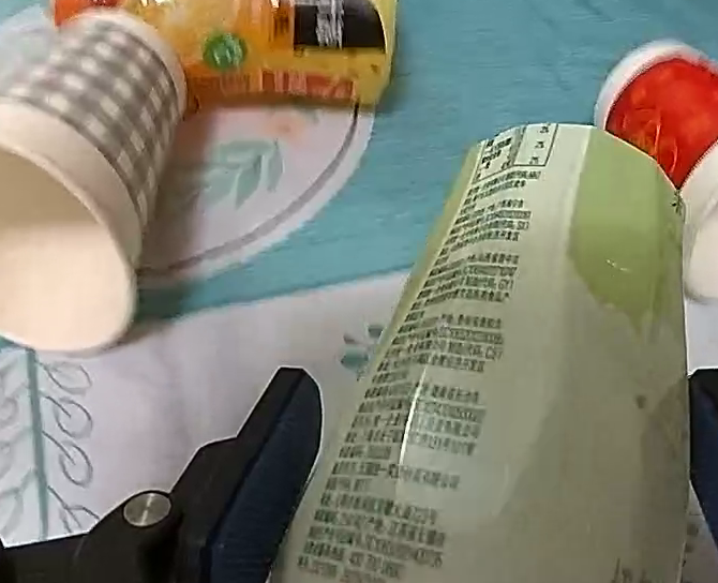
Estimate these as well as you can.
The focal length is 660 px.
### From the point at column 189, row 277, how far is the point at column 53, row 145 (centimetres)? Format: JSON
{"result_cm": 6.9}

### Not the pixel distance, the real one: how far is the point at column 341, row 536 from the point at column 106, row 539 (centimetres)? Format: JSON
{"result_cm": 3.2}

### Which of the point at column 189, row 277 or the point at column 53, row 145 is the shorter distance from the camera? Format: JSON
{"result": "point at column 53, row 145"}

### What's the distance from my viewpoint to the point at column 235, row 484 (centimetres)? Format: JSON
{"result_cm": 8.9}

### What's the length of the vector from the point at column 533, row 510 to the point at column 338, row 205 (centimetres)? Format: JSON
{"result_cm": 15.4}

